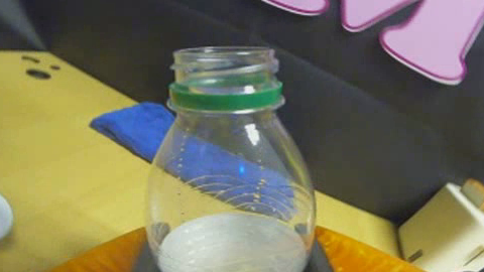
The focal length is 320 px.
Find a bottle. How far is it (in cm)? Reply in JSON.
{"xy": [231, 191], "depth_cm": 9.7}
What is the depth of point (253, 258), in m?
0.10
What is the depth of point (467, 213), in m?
0.39
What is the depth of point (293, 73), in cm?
51.6
